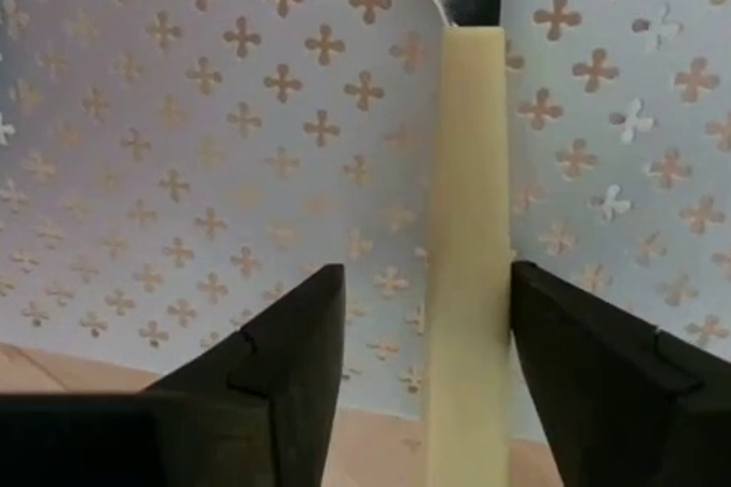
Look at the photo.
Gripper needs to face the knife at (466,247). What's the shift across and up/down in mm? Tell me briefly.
Approximately 6 millimetres right and 13 millimetres up.
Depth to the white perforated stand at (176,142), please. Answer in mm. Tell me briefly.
Around 108 millimetres.
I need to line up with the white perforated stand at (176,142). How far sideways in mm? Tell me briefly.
Just about 51 millimetres left.
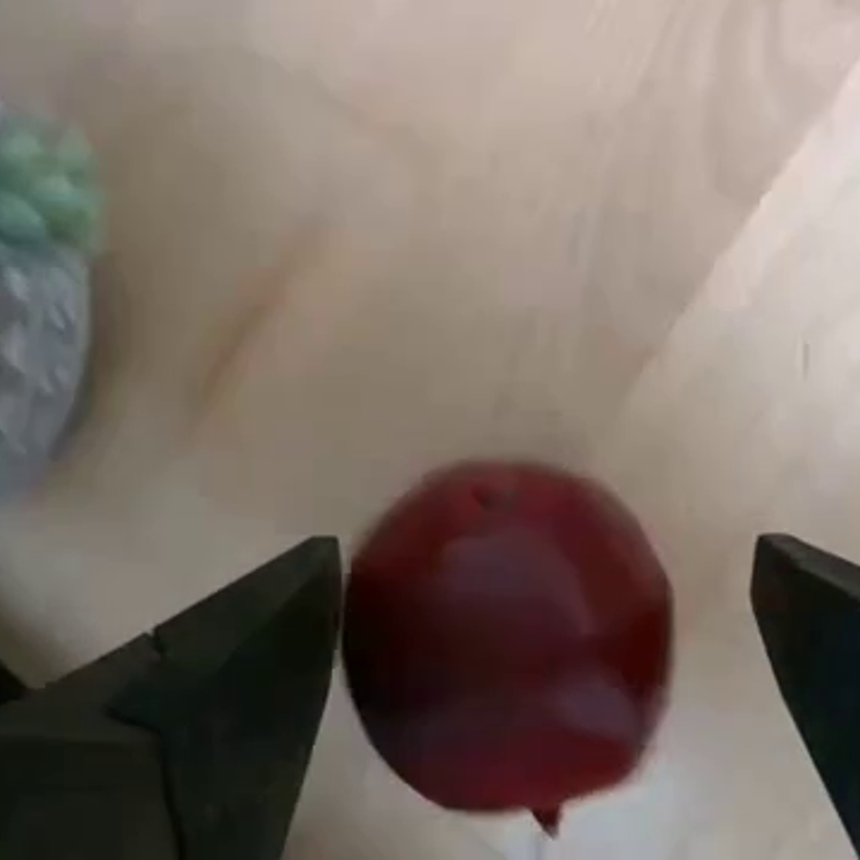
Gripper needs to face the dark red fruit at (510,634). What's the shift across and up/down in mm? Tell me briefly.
Approximately 6 millimetres left and 0 millimetres down.
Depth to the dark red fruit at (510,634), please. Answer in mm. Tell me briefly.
Around 94 millimetres.
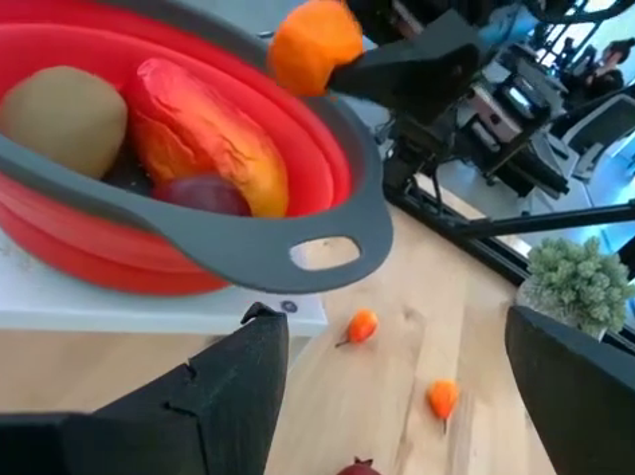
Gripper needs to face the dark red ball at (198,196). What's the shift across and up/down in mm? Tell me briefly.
Approximately 77 millimetres left and 12 millimetres up.
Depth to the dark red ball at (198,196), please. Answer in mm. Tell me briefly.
Around 183 millimetres.
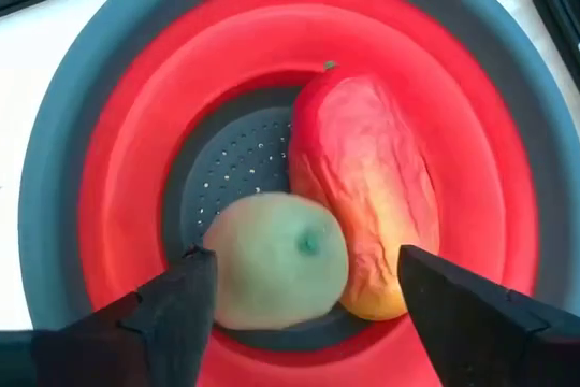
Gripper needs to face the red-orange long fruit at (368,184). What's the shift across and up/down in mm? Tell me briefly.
Approximately 28 millimetres right and 13 millimetres up.
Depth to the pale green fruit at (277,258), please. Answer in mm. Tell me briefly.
Around 121 millimetres.
